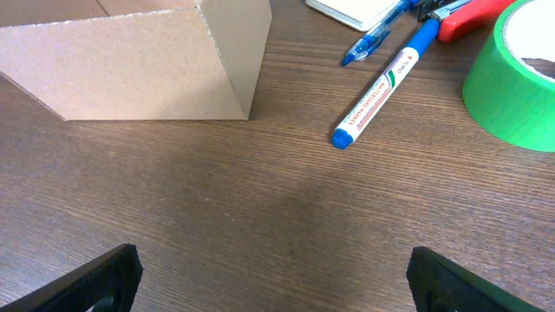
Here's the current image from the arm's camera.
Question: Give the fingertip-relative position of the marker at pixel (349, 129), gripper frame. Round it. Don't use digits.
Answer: Two inches right; zero inches up; four inches forward

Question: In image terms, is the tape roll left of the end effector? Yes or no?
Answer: No

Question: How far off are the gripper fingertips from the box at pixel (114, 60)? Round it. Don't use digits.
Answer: Seven inches

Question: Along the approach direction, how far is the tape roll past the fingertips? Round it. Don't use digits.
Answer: Four inches

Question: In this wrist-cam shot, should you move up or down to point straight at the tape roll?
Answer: Up

